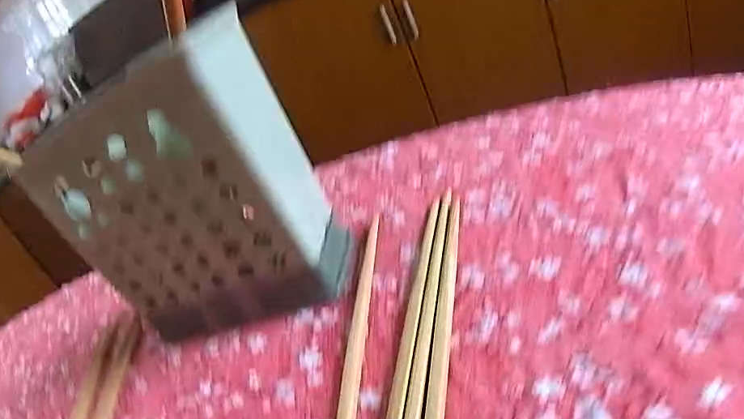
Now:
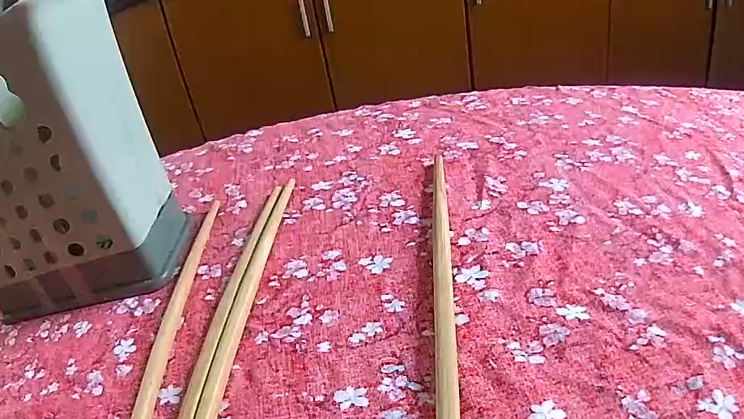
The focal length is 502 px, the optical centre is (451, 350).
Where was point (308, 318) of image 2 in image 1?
[494, 319]
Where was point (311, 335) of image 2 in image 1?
[500, 334]
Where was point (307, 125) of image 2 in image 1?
[441, 136]
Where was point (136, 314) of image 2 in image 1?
[316, 327]
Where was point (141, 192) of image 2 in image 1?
[309, 213]
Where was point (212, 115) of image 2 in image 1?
[311, 131]
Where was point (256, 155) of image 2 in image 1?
[400, 169]
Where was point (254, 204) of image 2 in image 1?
[414, 216]
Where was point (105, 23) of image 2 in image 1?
[252, 58]
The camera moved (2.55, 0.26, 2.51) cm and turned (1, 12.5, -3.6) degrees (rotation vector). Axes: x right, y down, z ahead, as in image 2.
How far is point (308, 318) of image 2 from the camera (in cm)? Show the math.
Same point in image 1: (494, 319)
Lens distortion: small
With the camera's turn undone = (494, 319) rotated by (-1, -12.5, 3.6) degrees = (386, 327)
Shift in x = 386 - 308 = 78 px
Pixels from centre = 386 - 451 = -65 px
Depth = (focal length * move right - pixels from centre * move ahead) / shift = (502 * 2.55 - (-65) * 2.51) / 78 = (1280.1 - (-163.15)) / 78 = 1443.25 / 78 = 18.5 cm
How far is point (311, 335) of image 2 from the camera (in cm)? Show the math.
Same point in image 1: (500, 334)
Lens distortion: small
With the camera's turn undone = (500, 334) rotated by (-1, -12.5, 3.6) degrees = (391, 342)
Shift in x = 391 - 311 = 80 px
Pixels from centre = 391 - 451 = -60 px
Depth = (focal length * move right - pixels from centre * move ahead) / shift = (502 * 2.55 - (-60) * 2.51) / 80 = (1280.1 - (-150.6)) / 80 = 1430.7 / 80 = 17.9 cm
